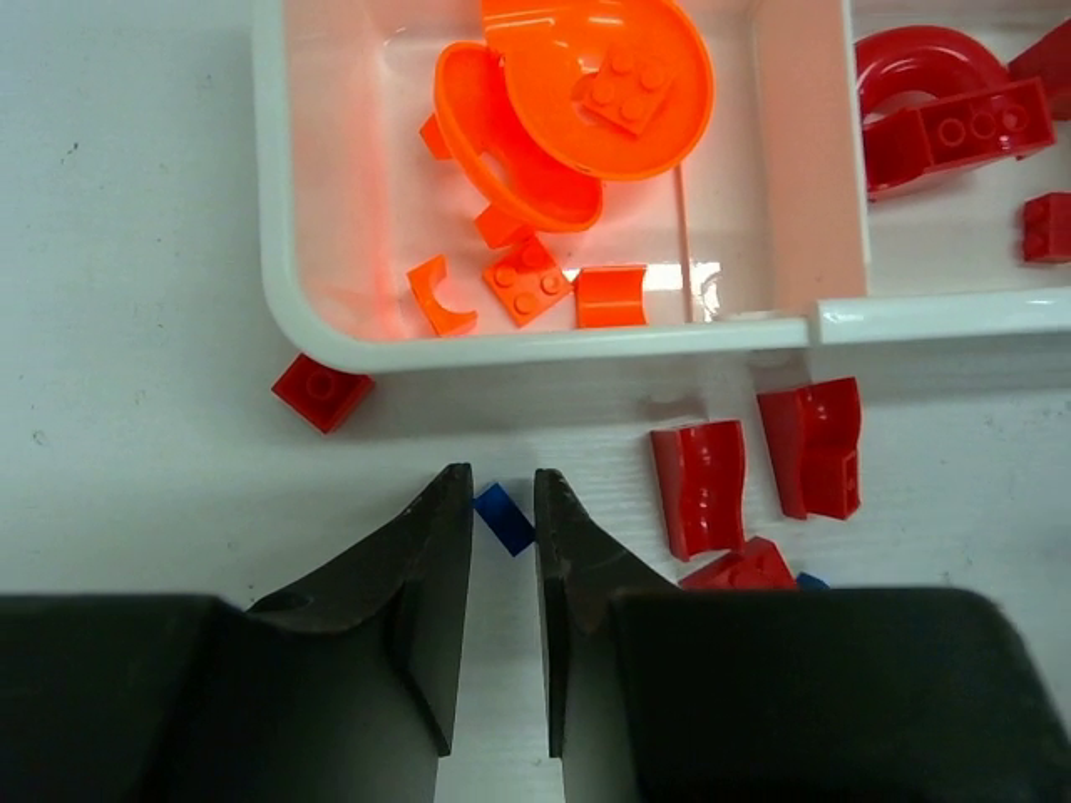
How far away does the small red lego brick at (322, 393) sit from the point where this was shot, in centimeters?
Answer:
15 centimeters
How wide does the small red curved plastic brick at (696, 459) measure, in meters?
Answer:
0.02 meters
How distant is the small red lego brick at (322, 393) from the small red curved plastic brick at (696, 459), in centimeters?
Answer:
9 centimeters
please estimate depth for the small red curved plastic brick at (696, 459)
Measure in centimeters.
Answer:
15 centimeters
